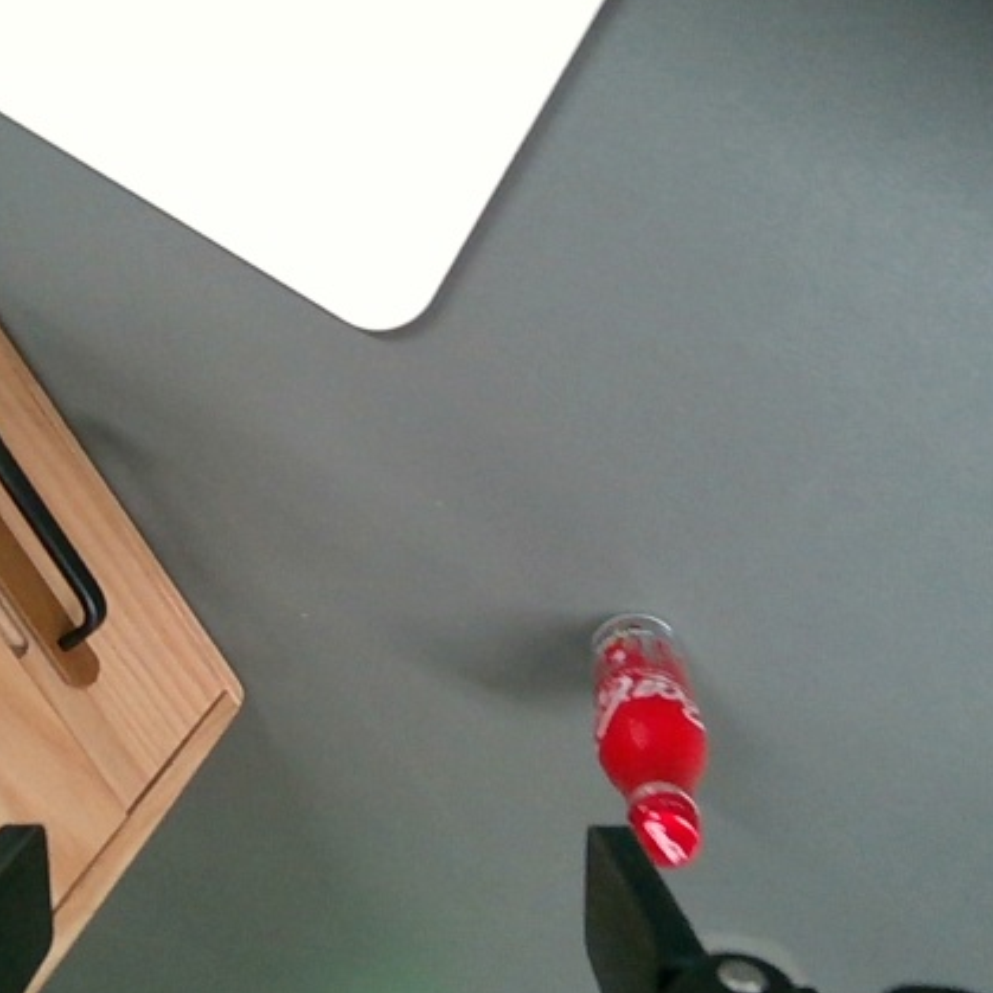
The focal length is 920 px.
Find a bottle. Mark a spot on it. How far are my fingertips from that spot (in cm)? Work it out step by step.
Where the fingertips would meet: pixel (306, 845), depth ≈ 15.5 cm
Bottle: pixel (650, 733), depth ≈ 42.1 cm
Forward = object depth - fingertip depth = 42.1 - 15.5 = 26.6 cm
Right of the fingertips ≈ 14.2 cm
Down from the fingertips ≈ 4.0 cm
Distance = sqrt(forward^2 + right^2 + down^2) = sqrt(26.6^2 + 14.2^2 + 4.0^2) = 30.4 cm
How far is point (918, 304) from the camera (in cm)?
46.5
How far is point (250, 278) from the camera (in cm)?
52.5
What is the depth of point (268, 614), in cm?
58.6
